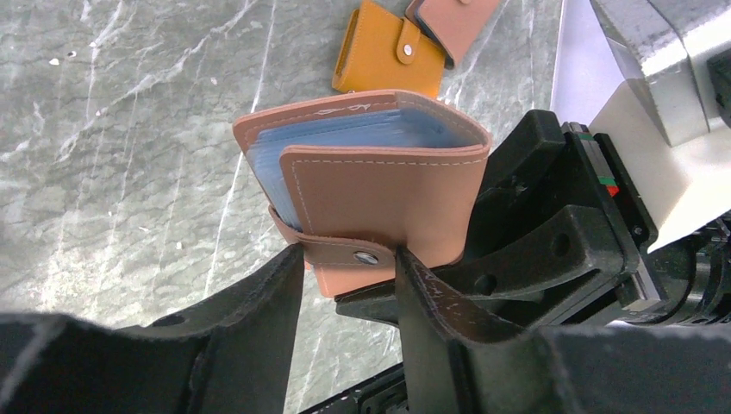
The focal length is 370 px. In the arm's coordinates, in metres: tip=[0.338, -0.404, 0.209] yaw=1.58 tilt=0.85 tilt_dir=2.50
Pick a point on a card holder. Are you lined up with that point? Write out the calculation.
Card holder: at (379, 194)
Spot straight below the gripper: (349, 253)
Gap right in the picture ≈ -0.006 m, after correcting for the viewing angle (in raw pixels, the point is right of the landing spot)
Gap up in the picture ≈ 0.030 m
Picture right, in the arm's axes = (cos(yaw), sin(yaw)) = (cos(1.58), sin(1.58)) = (-0.009, 1.000)
Picture up, in the arm's axes = (-sin(yaw), cos(yaw)) = (-1.000, -0.009)
Move = gap right · picture right + gap up · picture up = -0.006 · (-0.009, 1.000) + 0.030 · (-1.000, -0.009) = (-0.030, -0.006) m
Goal = tip + move = (0.338, -0.404) + (-0.030, -0.006) = (0.308, -0.410) m
Length of the move = √((-0.030)² + (-0.006)²) = 0.031 m
Lined up (within 0.02 m)? 0.031 ≥ 0.02, so no
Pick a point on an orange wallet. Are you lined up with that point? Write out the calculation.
Orange wallet: at (379, 56)
Spot straight below the gripper: (349, 253)
Gap right in the picture ≈ 0.134 m
Gap up in the picture ≈ 0.105 m
Picture right, in the arm's axes = (cos(yaw), sin(yaw)) = (cos(1.58), sin(1.58)) = (-0.009, 1.000)
Picture up, in the arm's axes = (-sin(yaw), cos(yaw)) = (-1.000, -0.009)
Move = gap right · picture right + gap up · picture up = 0.134 · (-0.009, 1.000) + 0.105 · (-1.000, -0.009) = (-0.106, 0.133) m
Goal = tip + move = (0.338, -0.404) + (-0.106, 0.133) = (0.232, -0.271) m
Length of the move = √((-0.106)² + 0.133²) = 0.170 m
Lined up (within 0.02 m)? 0.170 ≥ 0.02, so no
